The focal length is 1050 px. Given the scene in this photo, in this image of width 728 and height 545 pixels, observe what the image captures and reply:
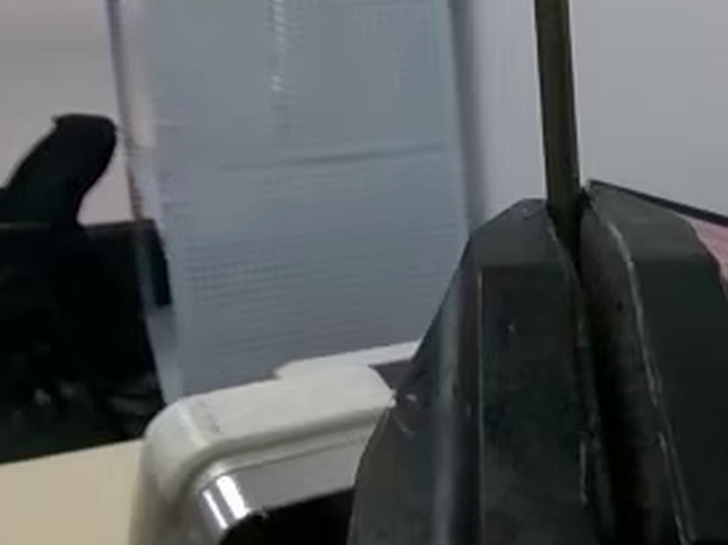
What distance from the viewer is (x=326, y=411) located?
0.18 metres

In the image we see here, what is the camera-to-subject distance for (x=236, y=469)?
17.0 cm

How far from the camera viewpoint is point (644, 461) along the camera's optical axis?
65 millimetres

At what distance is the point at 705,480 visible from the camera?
0.06 m

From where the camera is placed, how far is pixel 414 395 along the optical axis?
0.07 m

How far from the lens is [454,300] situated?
0.256 feet

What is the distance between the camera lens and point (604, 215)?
86 mm

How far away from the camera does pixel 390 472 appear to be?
69mm

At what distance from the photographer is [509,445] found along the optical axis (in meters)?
0.06

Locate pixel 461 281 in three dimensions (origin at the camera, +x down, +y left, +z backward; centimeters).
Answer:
(0.1, -0.7, -7.9)

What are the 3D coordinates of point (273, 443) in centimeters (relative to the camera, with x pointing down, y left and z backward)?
(2.7, 1.4, -17.5)

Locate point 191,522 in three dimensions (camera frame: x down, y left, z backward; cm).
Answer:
(3.8, 2.6, -17.0)
